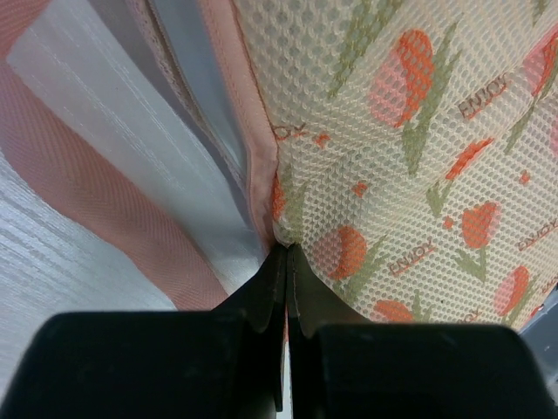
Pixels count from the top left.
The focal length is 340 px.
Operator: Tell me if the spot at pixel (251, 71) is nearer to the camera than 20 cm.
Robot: yep
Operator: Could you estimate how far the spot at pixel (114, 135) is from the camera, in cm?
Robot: The camera is 9.3 cm from the spot at pixel (114, 135).
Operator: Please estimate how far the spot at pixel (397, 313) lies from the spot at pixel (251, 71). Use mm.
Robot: Approximately 120 mm.
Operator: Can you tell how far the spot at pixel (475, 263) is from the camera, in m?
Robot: Around 0.157 m.
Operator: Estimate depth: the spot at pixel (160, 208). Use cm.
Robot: About 10.8 cm.
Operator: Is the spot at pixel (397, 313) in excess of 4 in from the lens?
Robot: yep
